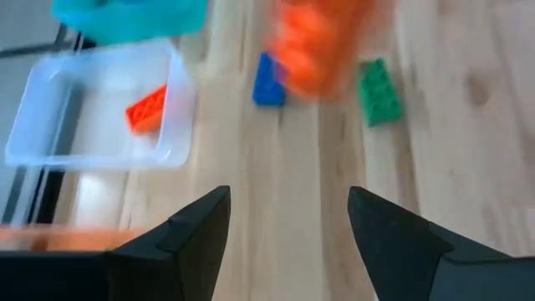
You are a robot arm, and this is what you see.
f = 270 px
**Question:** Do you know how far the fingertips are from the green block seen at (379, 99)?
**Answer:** 186 mm

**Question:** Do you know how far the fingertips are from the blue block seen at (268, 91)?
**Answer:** 193 mm

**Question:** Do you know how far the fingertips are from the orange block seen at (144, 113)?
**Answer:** 260 mm

